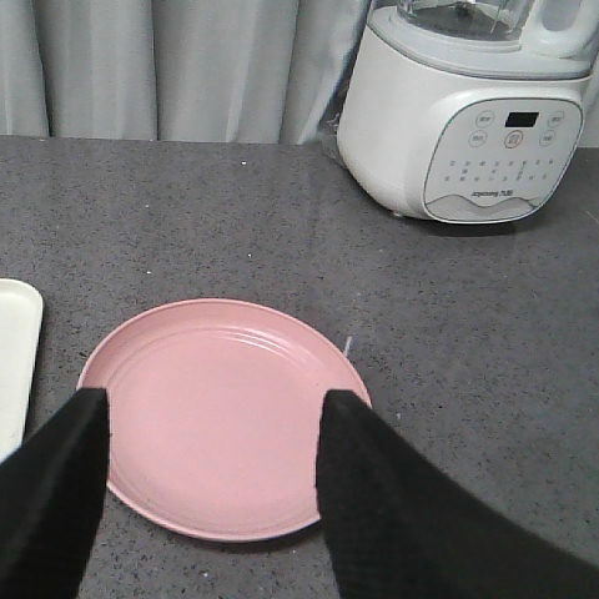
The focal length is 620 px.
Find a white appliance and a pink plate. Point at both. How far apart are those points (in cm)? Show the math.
White appliance: at (461, 127), depth ~ 56.2 cm
Pink plate: at (216, 383), depth ~ 44.9 cm
Offset across the image ~ 30.7 cm
Depth offset = 56.2 - 44.9 = 11.3 cm
Distance = sqrt(offset across the image**2 + depth offset**2) = sqrt(30.7**2 + 11.3**2) = 32.7 cm
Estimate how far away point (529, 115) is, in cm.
56.5
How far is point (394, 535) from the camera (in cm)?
8.1
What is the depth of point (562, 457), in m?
0.44
